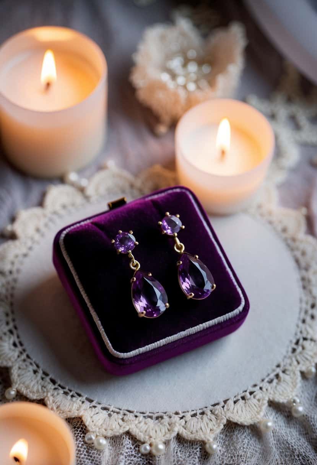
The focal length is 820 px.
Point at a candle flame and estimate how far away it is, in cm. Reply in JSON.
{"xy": [223, 137], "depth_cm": 34.9}
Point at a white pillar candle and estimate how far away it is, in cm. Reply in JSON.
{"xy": [220, 161], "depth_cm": 35.4}
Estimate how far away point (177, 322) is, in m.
0.312
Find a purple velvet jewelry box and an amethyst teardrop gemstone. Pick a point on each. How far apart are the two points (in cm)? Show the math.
Purple velvet jewelry box: pixel (157, 257), depth ≈ 31.8 cm
Amethyst teardrop gemstone: pixel (194, 277), depth ≈ 30.9 cm
Gap across the image ≈ 1.6 cm
Depth gap = 31.8 - 30.9 = 0.9 cm
Straight-line distance = √(gap across the image² + depth gap²) = √(1.6² + 0.9²) = 1.8 cm
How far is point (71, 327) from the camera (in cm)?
33.1
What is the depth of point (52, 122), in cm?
33.6
